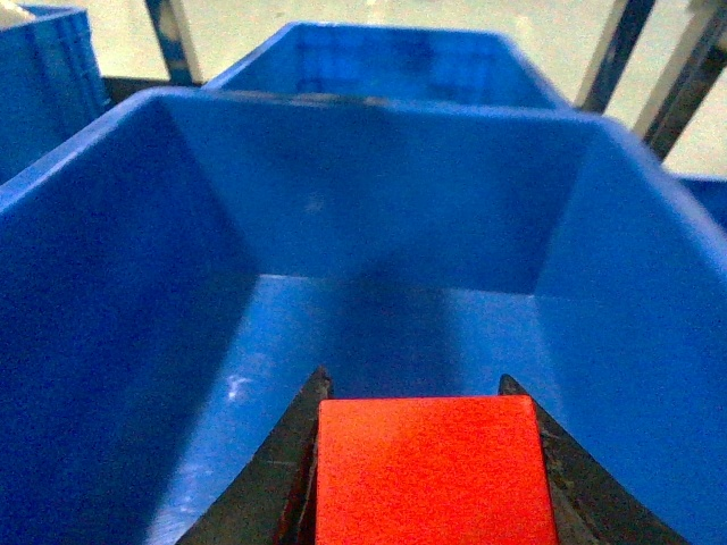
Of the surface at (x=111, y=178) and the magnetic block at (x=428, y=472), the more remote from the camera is the surface at (x=111, y=178).
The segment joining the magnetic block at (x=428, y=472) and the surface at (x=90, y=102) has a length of 85.6 centimetres.
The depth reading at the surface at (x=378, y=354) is 37.9 centimetres.
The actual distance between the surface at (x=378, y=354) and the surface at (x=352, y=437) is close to 31.0 centimetres.
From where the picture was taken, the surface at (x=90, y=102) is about 71.7 centimetres away.
